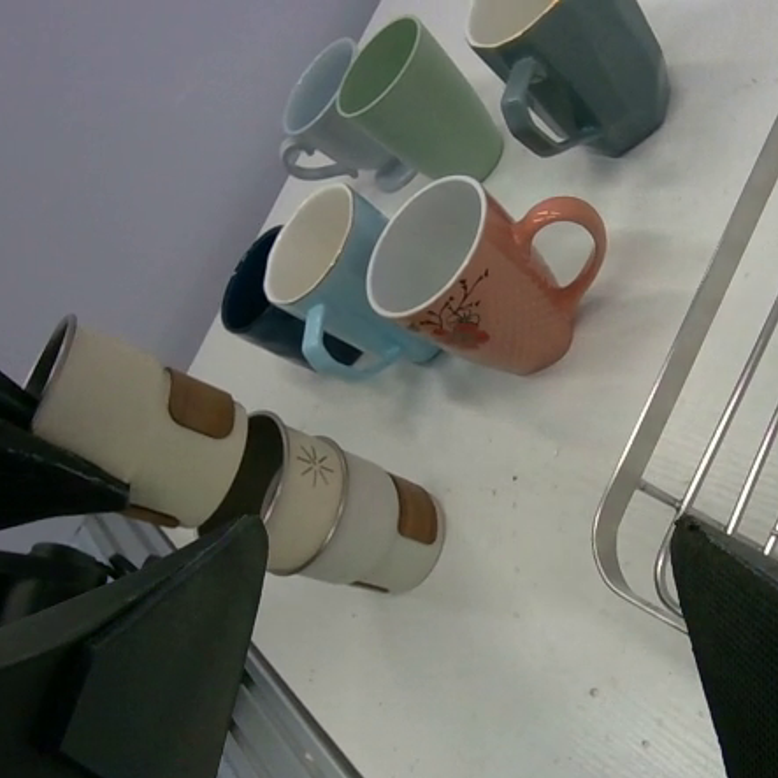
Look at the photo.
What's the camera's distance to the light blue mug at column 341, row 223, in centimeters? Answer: 41.8 centimeters
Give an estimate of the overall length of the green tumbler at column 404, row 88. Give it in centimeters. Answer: 12.2 centimeters
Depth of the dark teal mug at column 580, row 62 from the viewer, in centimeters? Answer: 35.6 centimeters
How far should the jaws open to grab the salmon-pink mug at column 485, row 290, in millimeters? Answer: 74 millimeters
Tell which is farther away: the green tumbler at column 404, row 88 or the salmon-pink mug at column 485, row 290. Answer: the green tumbler
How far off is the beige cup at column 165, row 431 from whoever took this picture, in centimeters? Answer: 28.3 centimeters
